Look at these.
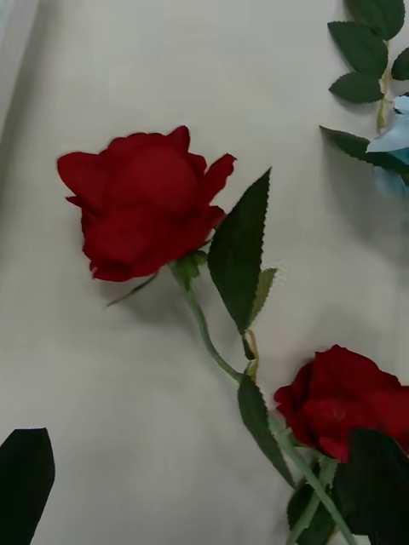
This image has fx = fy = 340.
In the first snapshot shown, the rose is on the left.
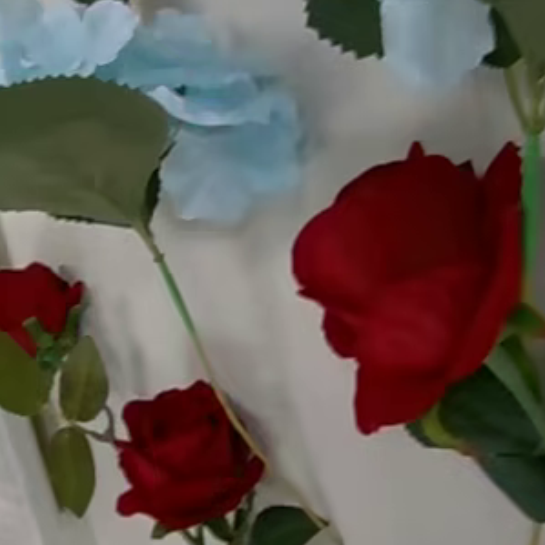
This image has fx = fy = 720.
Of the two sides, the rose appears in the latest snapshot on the right.
